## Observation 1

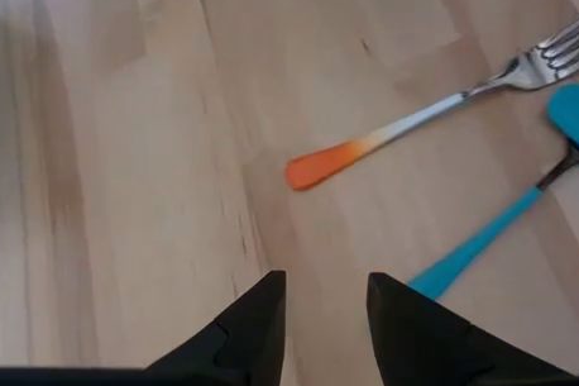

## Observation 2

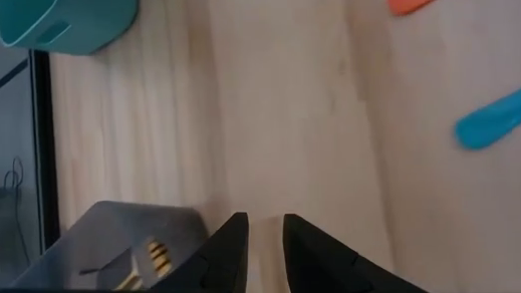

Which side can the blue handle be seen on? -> right
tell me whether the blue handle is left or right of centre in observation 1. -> right
